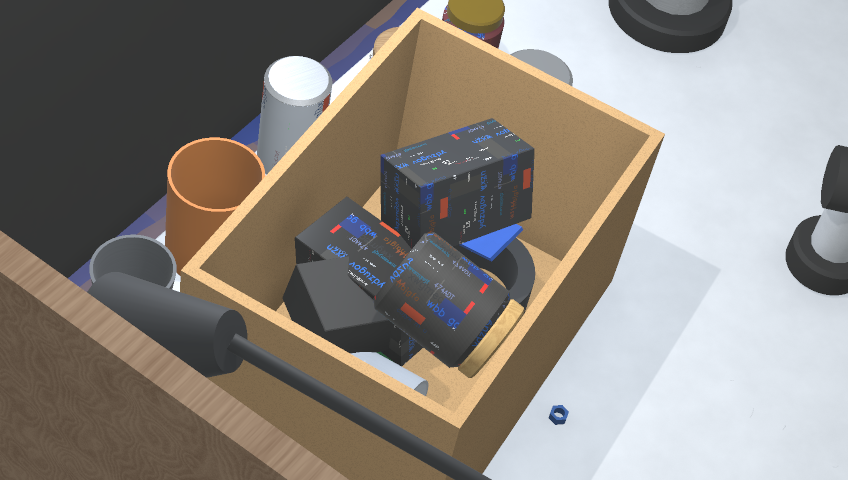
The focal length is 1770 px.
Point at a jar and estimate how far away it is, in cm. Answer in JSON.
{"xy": [448, 305], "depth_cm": 143.5}
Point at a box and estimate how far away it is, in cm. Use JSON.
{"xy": [458, 184], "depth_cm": 152.2}
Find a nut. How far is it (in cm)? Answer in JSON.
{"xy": [561, 411], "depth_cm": 165.1}
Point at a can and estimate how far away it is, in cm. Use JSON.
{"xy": [290, 105], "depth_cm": 169.1}
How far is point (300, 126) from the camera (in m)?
1.71
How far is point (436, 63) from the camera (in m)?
1.67
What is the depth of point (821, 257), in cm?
177.2
